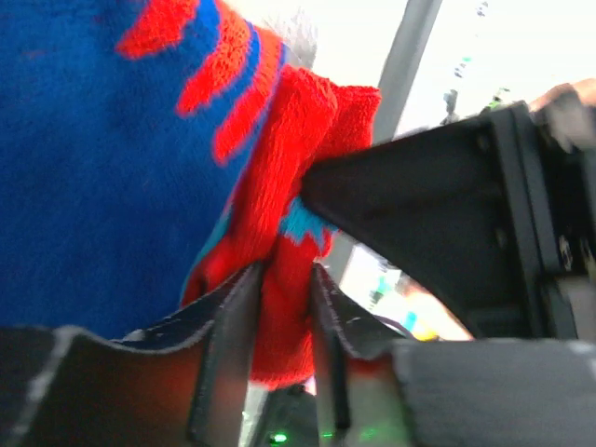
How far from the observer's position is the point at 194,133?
0.099m

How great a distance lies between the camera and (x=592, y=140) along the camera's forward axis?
0.086 metres

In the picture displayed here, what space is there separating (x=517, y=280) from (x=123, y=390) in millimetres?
112

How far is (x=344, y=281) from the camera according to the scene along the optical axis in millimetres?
402

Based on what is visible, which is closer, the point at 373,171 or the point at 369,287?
the point at 373,171

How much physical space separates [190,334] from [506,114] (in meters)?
0.102

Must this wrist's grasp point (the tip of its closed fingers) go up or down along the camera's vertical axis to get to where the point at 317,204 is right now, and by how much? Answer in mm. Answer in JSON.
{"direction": "up", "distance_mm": 26}

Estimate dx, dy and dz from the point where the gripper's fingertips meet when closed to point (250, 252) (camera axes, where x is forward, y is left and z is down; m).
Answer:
(-0.020, 0.011, -0.008)

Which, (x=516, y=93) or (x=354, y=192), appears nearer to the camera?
(x=354, y=192)

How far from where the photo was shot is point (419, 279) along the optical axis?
0.128 m

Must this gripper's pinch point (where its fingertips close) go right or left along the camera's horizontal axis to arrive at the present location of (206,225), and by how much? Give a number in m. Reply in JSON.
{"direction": "left", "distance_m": 0.022}

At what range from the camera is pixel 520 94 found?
94.8cm

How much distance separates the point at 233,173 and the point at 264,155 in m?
0.013

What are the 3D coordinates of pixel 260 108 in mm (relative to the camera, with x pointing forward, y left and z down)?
(113, 11, -36)

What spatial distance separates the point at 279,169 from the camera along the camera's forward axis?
4.85 inches

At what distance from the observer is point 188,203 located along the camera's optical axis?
105mm

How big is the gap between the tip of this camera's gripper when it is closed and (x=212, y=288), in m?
0.034

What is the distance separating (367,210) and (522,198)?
50 mm

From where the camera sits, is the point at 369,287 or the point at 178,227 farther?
the point at 369,287

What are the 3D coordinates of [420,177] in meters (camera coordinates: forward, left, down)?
(0.125, -0.043, -0.017)

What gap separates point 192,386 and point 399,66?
301 millimetres

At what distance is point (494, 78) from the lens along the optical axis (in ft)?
2.920

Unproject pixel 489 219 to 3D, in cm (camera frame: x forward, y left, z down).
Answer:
(11.6, -6.2, -0.2)

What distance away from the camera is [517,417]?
1.15 inches

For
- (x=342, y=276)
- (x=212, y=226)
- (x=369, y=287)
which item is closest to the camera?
(x=212, y=226)

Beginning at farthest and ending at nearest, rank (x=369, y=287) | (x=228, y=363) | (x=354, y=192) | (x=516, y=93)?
1. (x=516, y=93)
2. (x=369, y=287)
3. (x=354, y=192)
4. (x=228, y=363)
